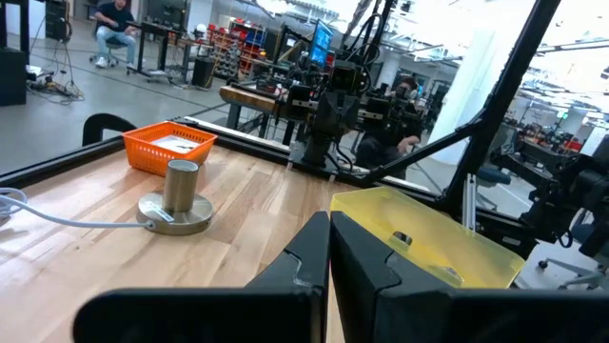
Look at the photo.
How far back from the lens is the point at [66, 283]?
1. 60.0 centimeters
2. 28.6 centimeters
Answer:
2.
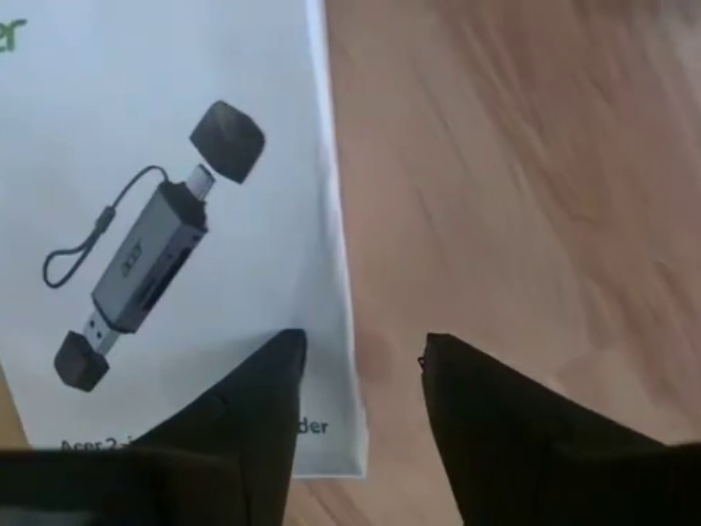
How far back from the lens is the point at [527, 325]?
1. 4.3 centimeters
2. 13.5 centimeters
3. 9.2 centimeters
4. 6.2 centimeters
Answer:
3.
